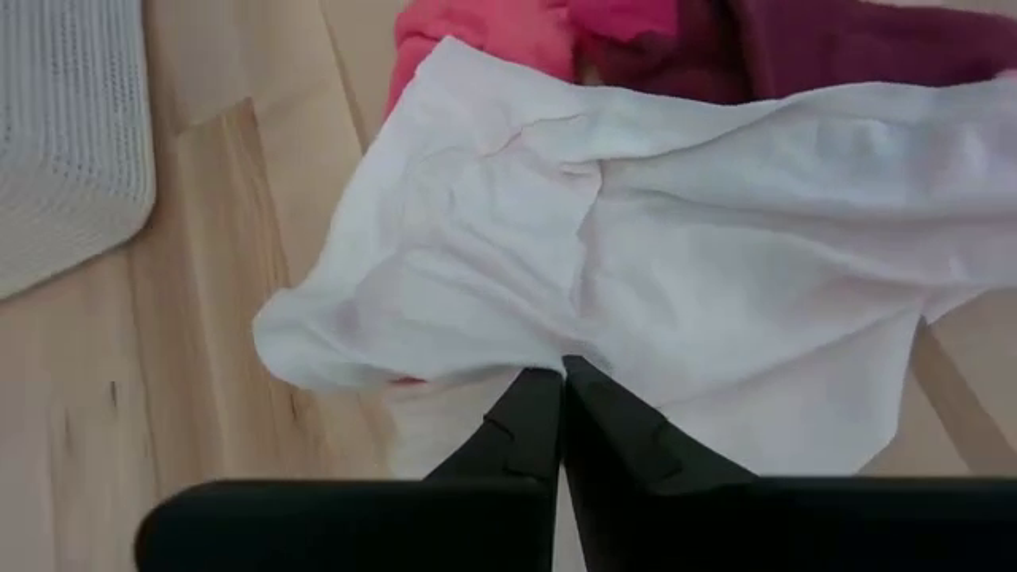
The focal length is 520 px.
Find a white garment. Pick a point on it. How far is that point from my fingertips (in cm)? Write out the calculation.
Where the fingertips would meet: at (561, 380), depth: about 11.0 cm
White garment: at (668, 302), depth: about 14.3 cm
Forward = object depth - fingertip depth = 14.3 - 11.0 = 3.3 cm
Right of the fingertips: about 3.3 cm
Down from the fingertips: about -1.6 cm
Distance = sqrt(forward^2 + right^2 + down^2) = sqrt(3.3^2 + 3.3^2 + (-1.6)^2) = 4.9 cm
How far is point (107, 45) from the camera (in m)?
0.222
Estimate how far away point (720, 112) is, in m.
0.142
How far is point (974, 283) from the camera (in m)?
0.131
